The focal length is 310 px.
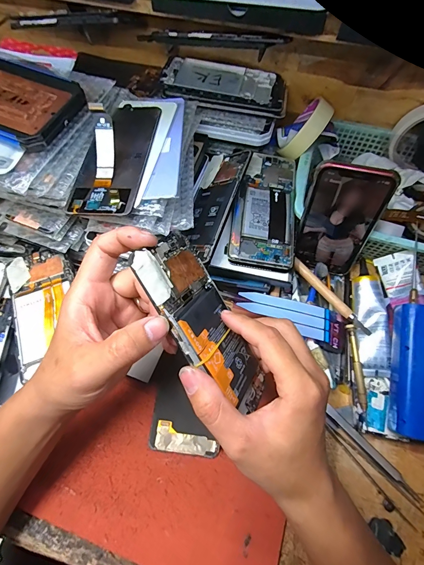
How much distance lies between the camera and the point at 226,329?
0.254 metres

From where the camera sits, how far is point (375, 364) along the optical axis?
34.1 cm

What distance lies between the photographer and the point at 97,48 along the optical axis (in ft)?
1.438

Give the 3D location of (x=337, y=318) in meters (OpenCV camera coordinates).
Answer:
(0.154, 0.044, 0.376)

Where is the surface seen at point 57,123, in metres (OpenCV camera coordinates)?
(-0.154, -0.159, 0.307)

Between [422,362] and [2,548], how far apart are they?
23.47 inches

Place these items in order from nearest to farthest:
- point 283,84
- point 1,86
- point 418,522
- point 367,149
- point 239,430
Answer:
point 239,430 < point 418,522 < point 1,86 < point 283,84 < point 367,149

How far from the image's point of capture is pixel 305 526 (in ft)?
0.699

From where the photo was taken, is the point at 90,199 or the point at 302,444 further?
the point at 90,199

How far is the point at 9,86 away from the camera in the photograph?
327 mm

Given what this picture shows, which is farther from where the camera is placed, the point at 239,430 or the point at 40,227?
the point at 40,227

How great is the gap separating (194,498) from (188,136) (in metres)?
0.382

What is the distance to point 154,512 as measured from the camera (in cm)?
28.7

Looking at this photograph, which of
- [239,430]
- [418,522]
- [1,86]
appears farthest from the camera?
[1,86]

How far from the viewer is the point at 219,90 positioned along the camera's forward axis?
15.26 inches

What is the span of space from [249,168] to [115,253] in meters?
0.237

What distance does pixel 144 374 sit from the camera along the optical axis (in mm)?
321

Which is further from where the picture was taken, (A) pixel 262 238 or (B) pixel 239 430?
(A) pixel 262 238

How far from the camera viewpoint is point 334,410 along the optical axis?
0.331 meters

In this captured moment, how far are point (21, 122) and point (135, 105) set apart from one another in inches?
4.89

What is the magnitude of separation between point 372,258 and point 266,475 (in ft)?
0.999

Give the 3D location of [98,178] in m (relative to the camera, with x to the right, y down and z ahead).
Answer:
(-0.115, -0.106, 0.309)

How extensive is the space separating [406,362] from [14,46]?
0.577 meters
